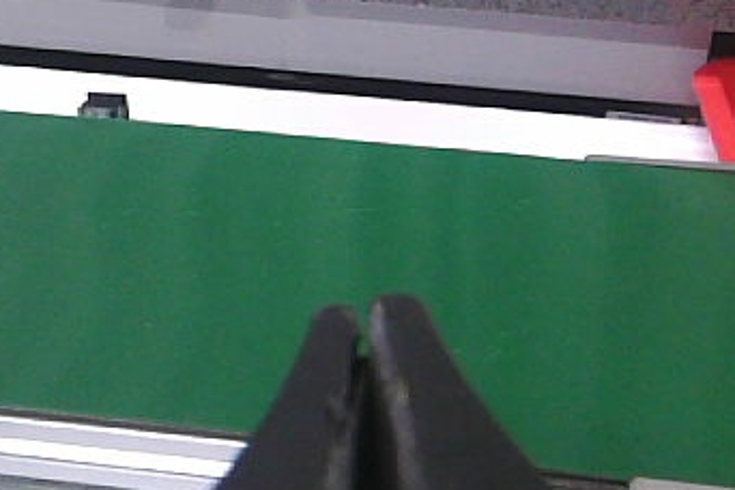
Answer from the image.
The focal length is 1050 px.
**Question:** Tell me whether the jaws would still fall short of the green conveyor belt @ (652, 321) once pushed 0.4 metres along their axis.
**Answer:** No

**Question:** right shift needed to reach the green conveyor belt @ (652, 321)?
**Answer:** Yes

